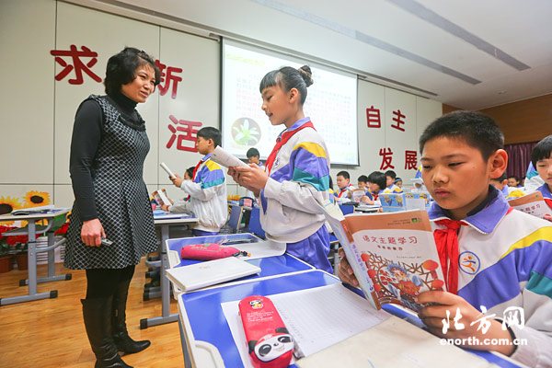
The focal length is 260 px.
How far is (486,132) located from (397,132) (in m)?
6.01

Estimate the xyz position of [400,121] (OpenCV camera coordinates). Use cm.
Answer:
(295, -147, 609)

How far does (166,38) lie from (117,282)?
3.63 metres

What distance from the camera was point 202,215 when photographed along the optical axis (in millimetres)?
2211

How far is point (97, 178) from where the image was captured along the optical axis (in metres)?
1.08

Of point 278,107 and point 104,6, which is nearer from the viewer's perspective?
point 278,107

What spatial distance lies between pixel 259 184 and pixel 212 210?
4.62 feet

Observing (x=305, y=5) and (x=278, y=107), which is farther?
(x=305, y=5)

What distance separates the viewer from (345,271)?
635 mm

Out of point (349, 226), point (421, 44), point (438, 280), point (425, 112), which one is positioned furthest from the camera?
point (425, 112)

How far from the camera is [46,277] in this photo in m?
2.64

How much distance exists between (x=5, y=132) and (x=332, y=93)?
4.76 m

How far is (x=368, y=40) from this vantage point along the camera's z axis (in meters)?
4.11

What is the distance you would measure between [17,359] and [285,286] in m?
1.83

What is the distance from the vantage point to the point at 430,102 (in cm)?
671

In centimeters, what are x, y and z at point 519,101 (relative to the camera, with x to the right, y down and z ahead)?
(687, -232, 726)

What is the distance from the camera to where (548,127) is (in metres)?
6.80

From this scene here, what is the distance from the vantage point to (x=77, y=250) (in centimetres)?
105

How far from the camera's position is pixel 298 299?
587 mm

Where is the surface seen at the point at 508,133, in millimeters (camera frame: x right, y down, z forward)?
(6753, -1458, 7477)

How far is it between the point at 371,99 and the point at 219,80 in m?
3.37

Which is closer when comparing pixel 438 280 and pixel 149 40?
pixel 438 280

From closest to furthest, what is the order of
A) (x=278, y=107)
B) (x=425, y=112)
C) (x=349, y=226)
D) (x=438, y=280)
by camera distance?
1. (x=438, y=280)
2. (x=349, y=226)
3. (x=278, y=107)
4. (x=425, y=112)
